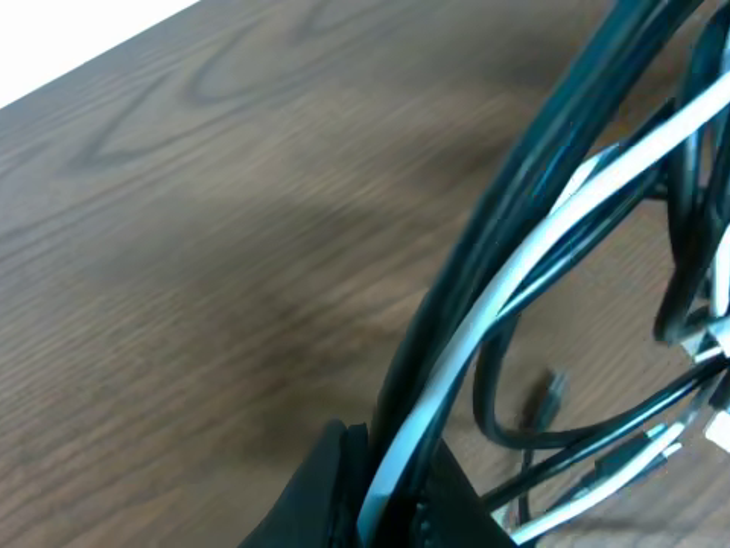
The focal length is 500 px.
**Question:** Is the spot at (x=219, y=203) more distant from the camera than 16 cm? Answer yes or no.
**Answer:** yes

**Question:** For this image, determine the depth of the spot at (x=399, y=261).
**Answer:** 30.1 cm

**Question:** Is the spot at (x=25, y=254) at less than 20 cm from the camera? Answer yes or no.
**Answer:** no

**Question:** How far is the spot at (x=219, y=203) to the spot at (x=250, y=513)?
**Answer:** 19.3 cm

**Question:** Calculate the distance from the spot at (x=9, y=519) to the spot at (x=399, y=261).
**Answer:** 24.8 cm

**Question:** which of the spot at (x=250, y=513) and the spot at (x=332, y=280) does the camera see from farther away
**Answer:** the spot at (x=332, y=280)

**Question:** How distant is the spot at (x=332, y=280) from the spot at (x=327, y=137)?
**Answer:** 11.3 cm

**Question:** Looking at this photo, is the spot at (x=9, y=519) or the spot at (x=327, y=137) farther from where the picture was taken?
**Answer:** the spot at (x=327, y=137)

